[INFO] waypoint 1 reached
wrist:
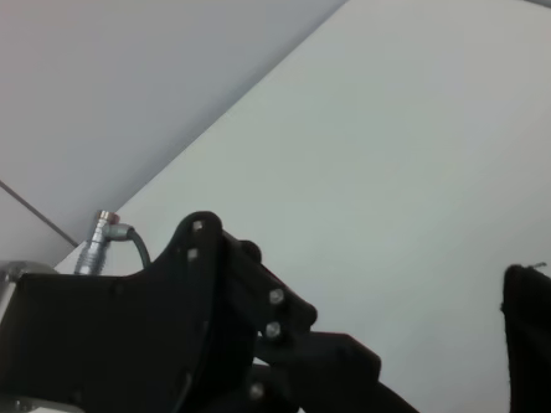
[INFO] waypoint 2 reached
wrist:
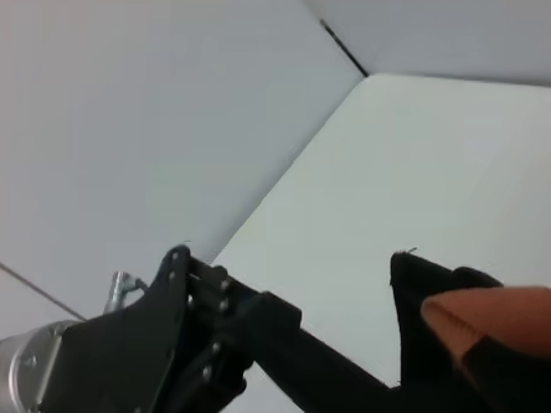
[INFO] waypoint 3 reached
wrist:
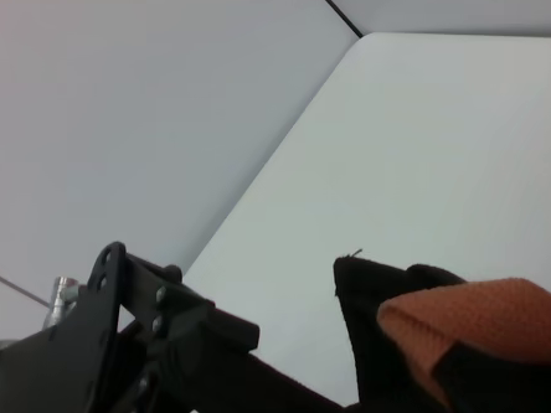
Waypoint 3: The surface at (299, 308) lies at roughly 594 mm from the camera.
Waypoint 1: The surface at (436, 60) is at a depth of 604 mm.
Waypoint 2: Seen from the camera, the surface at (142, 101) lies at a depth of 778 mm.
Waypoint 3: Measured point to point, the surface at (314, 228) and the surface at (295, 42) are 243 mm apart.
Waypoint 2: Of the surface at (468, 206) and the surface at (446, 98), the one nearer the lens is the surface at (468, 206).
